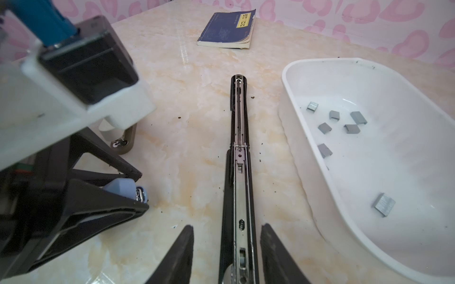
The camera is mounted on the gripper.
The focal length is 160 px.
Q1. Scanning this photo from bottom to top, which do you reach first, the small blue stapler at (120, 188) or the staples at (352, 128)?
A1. the small blue stapler

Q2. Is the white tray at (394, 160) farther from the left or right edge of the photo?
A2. left

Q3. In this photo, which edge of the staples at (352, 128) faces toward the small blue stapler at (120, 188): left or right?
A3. left

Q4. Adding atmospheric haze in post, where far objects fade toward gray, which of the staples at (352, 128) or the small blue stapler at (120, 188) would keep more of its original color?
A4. the small blue stapler

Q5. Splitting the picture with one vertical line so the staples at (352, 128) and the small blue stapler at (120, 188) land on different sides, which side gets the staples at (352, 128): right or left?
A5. right

